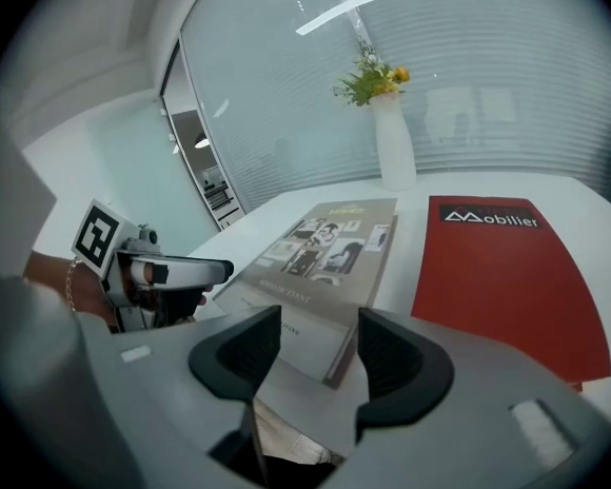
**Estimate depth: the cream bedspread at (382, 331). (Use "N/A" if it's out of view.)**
N/A

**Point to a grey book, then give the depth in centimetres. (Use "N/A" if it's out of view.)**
(317, 245), 16.7 cm

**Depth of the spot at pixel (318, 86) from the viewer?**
Somewhere near 41.6 cm.

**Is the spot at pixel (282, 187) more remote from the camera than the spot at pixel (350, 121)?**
Yes

